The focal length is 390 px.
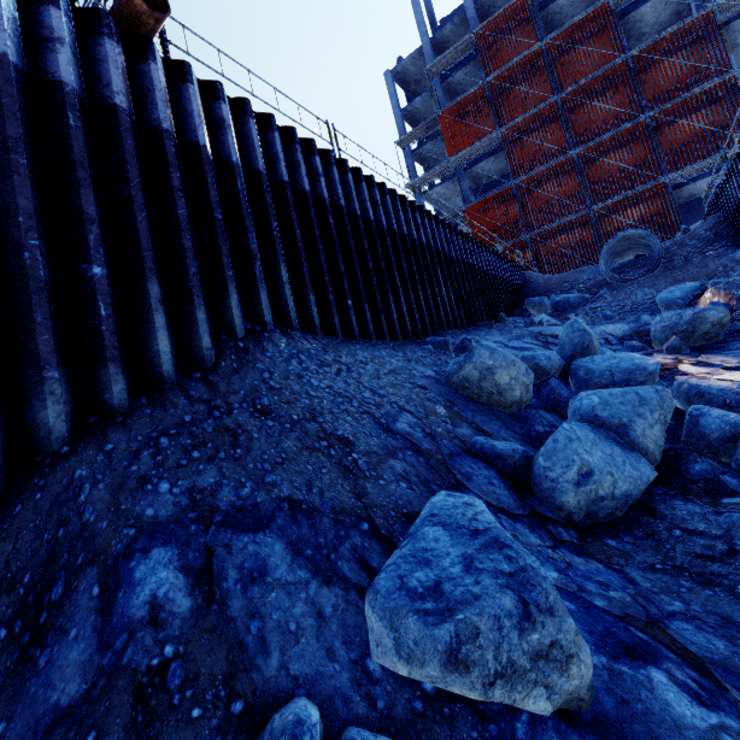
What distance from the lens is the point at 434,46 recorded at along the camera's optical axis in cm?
3311

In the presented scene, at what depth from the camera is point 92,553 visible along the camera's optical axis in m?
2.61

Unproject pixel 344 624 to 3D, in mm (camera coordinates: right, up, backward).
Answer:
(-161, -1576, -2406)

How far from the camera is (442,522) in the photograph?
2.35 metres

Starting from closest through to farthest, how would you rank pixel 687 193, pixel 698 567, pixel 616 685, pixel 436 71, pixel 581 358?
pixel 616 685 < pixel 698 567 < pixel 581 358 < pixel 687 193 < pixel 436 71

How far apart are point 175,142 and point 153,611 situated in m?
5.19

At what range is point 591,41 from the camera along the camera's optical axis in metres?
26.3

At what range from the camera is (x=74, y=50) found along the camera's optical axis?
13.5ft

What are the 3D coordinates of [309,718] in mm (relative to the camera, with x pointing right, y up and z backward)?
(-268, -1534, -1715)

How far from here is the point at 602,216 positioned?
24503 millimetres

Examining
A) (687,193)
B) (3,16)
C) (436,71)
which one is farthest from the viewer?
(436,71)

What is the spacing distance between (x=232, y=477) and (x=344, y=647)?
1562mm

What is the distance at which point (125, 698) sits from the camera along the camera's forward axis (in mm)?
1968

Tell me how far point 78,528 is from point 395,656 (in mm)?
2417

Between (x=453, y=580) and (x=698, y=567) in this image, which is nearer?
(x=453, y=580)

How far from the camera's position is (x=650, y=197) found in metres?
23.1

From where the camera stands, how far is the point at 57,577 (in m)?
2.56

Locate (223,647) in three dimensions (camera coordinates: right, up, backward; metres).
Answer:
(-0.83, -1.58, -2.20)

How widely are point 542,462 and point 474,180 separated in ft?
115

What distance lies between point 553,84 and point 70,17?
30.4m

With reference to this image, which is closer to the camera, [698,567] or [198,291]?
[698,567]

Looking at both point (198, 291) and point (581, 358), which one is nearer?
point (198, 291)

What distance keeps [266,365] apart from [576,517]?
3.68 metres
